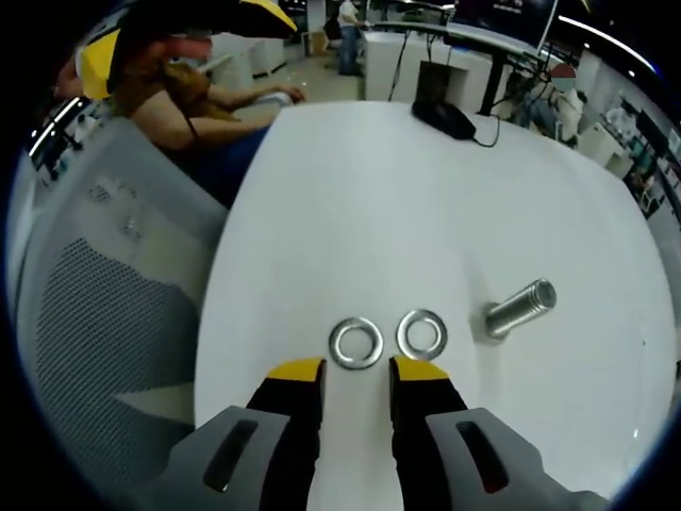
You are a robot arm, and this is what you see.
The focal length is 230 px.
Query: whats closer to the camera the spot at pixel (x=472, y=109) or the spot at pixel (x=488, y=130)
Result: the spot at pixel (x=488, y=130)
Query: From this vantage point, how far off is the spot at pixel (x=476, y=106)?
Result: 56.4 inches
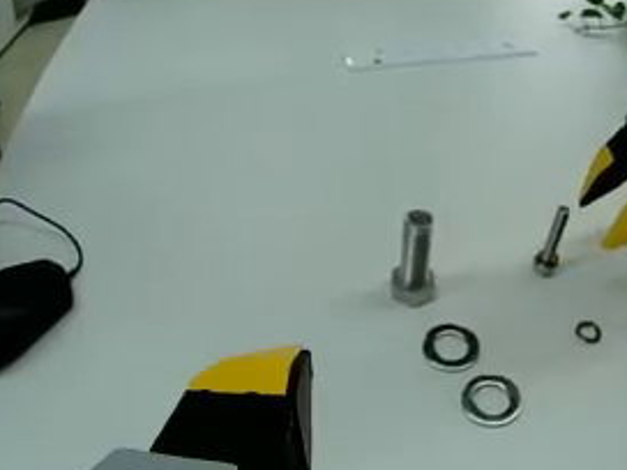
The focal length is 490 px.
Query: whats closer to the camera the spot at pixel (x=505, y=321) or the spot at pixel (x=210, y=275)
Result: the spot at pixel (x=505, y=321)
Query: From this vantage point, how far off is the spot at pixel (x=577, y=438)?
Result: 9.5 inches
